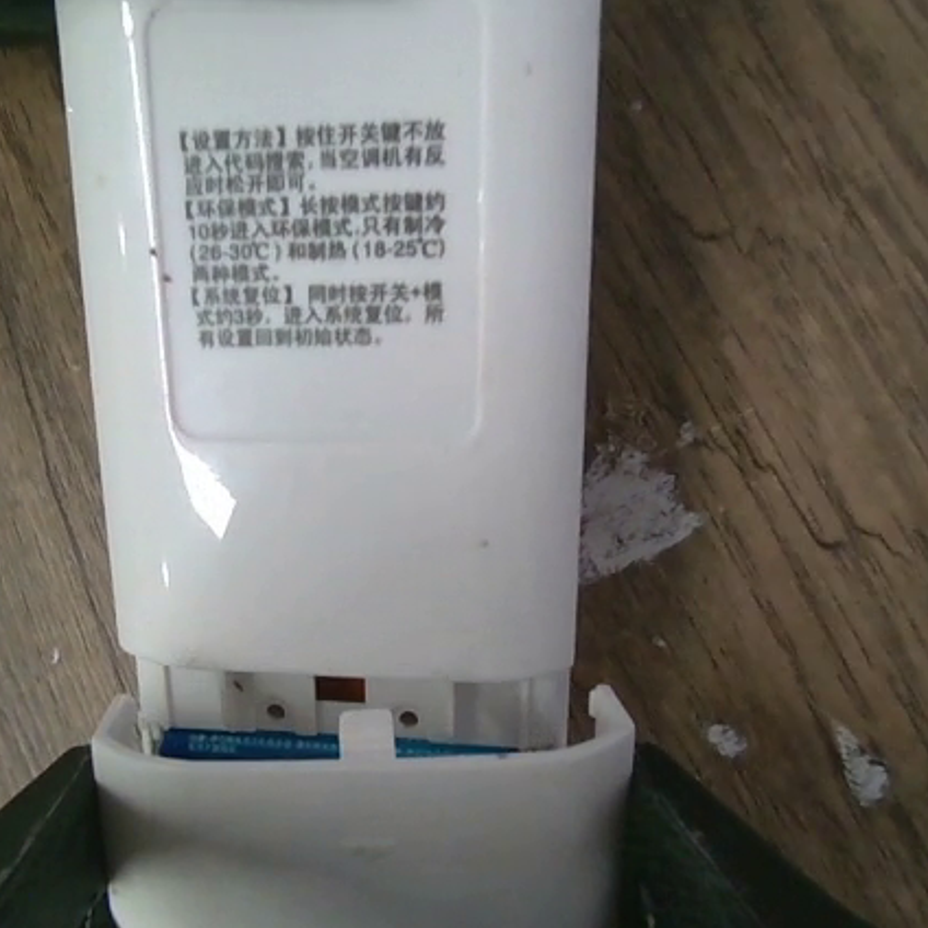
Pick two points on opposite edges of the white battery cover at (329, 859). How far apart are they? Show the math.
Actual size ≈ 5.1 cm
Opposite edges: (107, 866), (617, 850)
Size in the image = √((617 - 107)² + (866 - 850)²) = 510 px
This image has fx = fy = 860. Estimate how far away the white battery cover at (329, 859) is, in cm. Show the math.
Distance from the camera = focal length · actual size / size in the image = 860 · 5.1 / 510 = 8.6 cm
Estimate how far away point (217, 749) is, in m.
0.09
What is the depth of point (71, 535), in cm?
13.4
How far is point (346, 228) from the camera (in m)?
0.08
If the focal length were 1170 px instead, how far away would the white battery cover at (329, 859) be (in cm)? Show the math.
Distance from the camera = focal length · actual size / size in the image = 1170 · 5.1 / 510 = 11.7 cm
